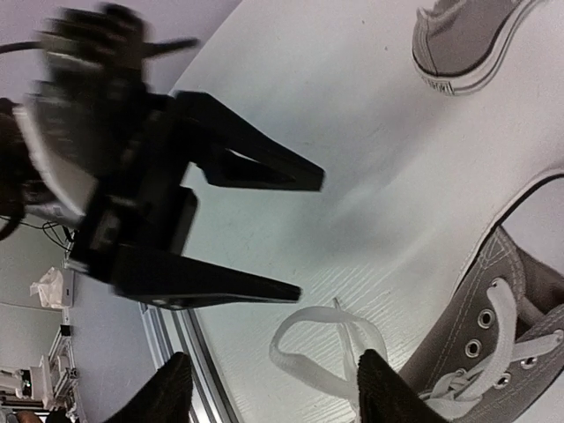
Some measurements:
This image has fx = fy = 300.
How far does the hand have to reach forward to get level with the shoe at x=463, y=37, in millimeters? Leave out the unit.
117
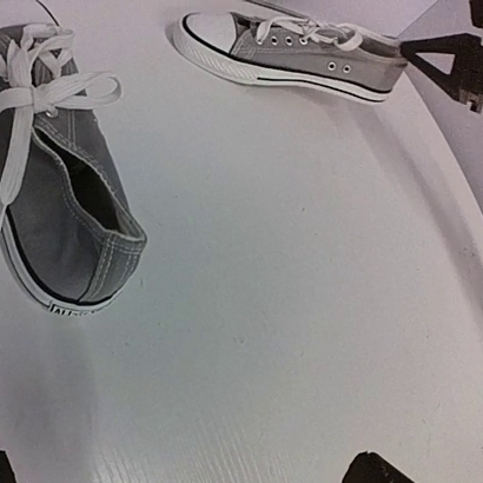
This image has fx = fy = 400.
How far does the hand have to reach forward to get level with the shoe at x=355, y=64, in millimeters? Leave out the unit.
338
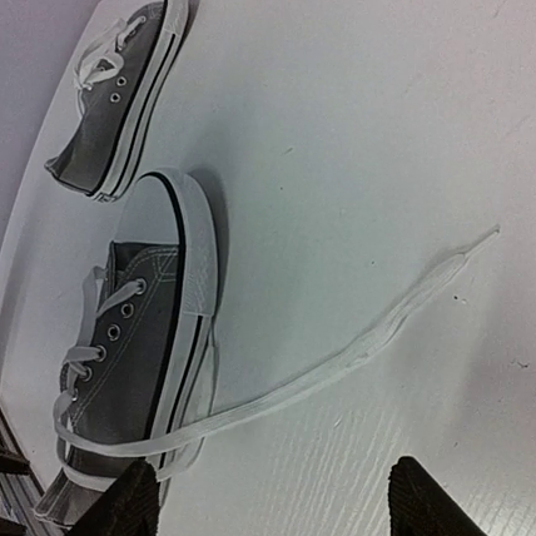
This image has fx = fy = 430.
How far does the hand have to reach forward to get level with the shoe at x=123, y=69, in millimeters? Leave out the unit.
333
